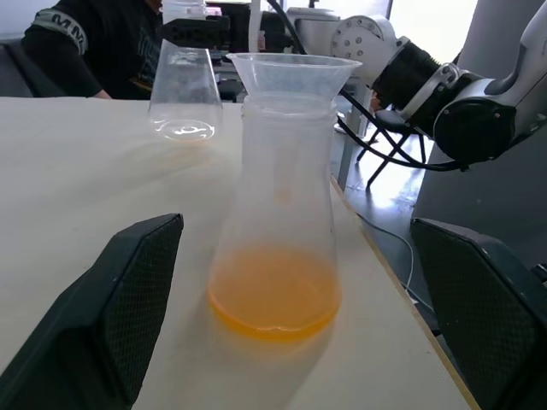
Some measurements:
What's the distance to the point at (129, 247) from the camera position?
[A] 13.4 cm
[B] 3.7 cm
[C] 2.0 cm
[D] 7.1 cm
Answer:
D
I'm checking: the point at (508, 313) further than 4 cm from the camera?
[A] No
[B] Yes
Answer:
B
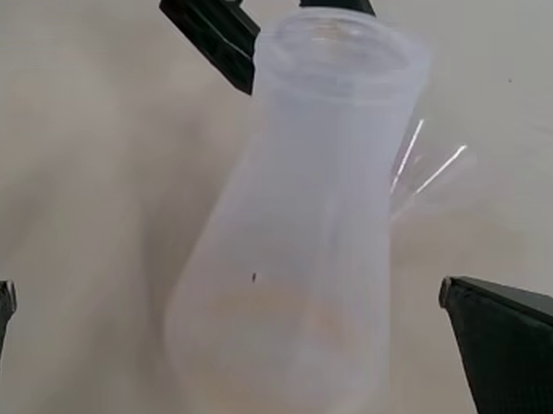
What's the distance to the point at (247, 386) from the camera position?
[A] 15.2 cm
[B] 22.2 cm
Answer:
B
I'm checking: the point at (48, 183) further than 50 cm from the camera?
[A] Yes
[B] No
Answer:
B
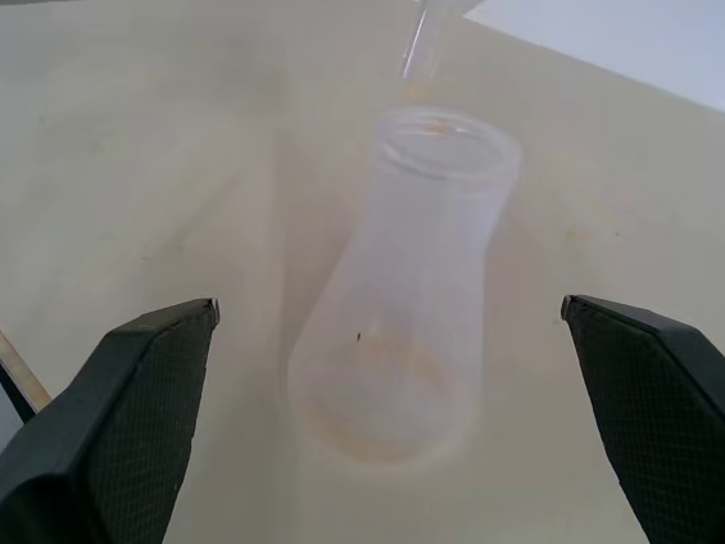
What's the distance to the point at (655, 517) from the camera position?
[A] 30.9 cm
[B] 14.7 cm
[C] 7.0 cm
Answer:
C
I'm checking: the point at (123, 365) further than 3 cm from the camera?
[A] Yes
[B] No
Answer:
A
